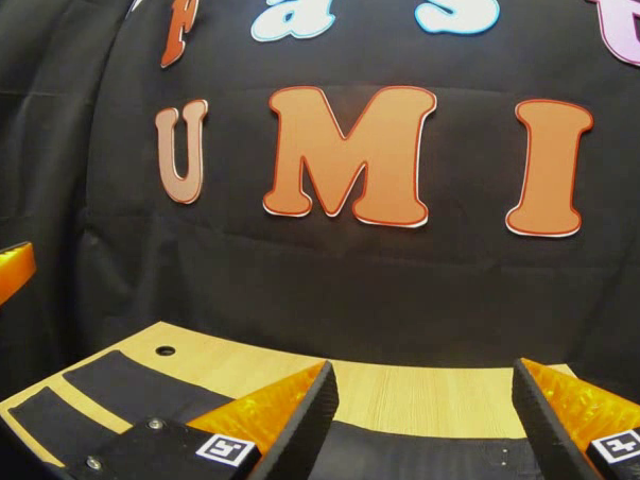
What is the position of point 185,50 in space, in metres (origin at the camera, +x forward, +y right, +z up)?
(0.748, -0.421, 0.559)

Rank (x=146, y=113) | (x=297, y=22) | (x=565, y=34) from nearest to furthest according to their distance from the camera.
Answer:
(x=565, y=34), (x=297, y=22), (x=146, y=113)

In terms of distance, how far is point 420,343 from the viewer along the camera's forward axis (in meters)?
0.684

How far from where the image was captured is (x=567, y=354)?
1.936 ft

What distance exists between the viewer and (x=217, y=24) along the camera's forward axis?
2.312 ft

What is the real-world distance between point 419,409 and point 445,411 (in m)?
0.048

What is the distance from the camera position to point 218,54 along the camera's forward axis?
712mm

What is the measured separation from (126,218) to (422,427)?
0.975m

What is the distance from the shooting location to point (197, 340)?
850 mm

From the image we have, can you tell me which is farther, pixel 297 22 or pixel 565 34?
pixel 297 22

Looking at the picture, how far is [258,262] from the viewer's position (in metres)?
0.773

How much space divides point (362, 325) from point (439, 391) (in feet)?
0.760

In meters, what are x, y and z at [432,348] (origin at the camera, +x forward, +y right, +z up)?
(0.680, 0.232, -0.276)

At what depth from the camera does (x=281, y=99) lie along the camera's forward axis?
0.664 meters

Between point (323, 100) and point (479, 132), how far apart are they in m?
0.320

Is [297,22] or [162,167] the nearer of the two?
[297,22]

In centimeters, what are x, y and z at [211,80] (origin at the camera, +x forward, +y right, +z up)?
(72.8, -29.8, 42.7)

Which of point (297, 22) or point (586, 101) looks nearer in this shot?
point (586, 101)

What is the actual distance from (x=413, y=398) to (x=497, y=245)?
387mm

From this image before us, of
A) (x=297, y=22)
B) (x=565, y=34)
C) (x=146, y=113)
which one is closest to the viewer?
(x=565, y=34)

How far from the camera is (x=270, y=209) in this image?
724 mm

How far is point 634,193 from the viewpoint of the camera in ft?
1.527

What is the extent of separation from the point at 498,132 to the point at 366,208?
30.6cm
